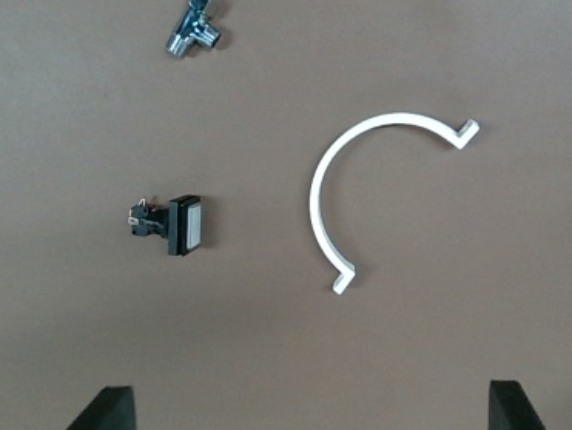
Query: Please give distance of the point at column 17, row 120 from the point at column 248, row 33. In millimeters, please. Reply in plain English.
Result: A string stretched from the point at column 17, row 120 to the point at column 248, row 33 would measure 228 mm.
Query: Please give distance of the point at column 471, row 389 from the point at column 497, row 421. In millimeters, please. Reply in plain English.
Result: A string stretched from the point at column 471, row 389 to the point at column 497, row 421 would measure 465 mm.
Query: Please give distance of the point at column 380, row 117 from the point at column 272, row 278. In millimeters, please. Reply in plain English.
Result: A string stretched from the point at column 380, row 117 to the point at column 272, row 278 would measure 181 mm.
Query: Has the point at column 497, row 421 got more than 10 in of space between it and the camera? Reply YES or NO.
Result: NO.
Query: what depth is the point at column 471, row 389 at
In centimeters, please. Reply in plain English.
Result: Measured from the camera, the point at column 471, row 389 is 57.2 cm away.
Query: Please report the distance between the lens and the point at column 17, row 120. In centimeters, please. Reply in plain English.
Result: The z-distance from the camera to the point at column 17, row 120 is 56.9 cm.
